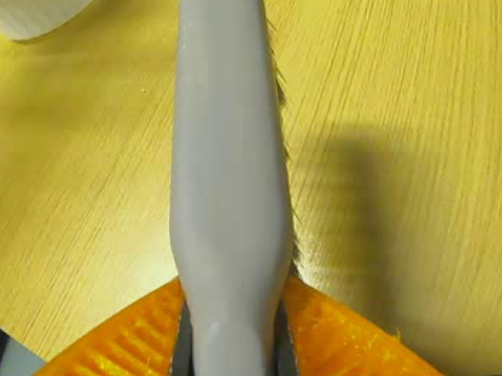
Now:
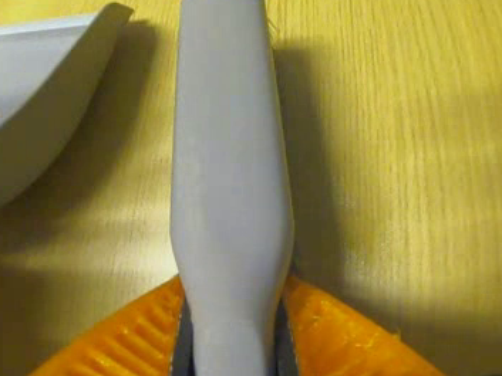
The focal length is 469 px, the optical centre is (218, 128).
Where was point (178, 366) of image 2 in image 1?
on the gripper
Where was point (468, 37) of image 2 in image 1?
[486, 128]
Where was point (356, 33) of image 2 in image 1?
[398, 110]
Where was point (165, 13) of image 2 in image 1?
hidden
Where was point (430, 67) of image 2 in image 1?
[446, 147]
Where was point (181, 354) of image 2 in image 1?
on the gripper
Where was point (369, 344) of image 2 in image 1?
on the gripper
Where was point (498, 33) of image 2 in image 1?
out of view
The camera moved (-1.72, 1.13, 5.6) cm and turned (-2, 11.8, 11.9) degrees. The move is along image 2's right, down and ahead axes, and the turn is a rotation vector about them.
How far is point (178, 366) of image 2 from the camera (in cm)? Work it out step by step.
In image 1: it moves with the camera, so can't triangulate
Depth by eye ≈ 9.1 cm
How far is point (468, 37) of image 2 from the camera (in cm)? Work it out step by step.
In image 1: (486, 128)
Lens distortion: too large to triangulate
Depth by eye ≈ 16.5 cm
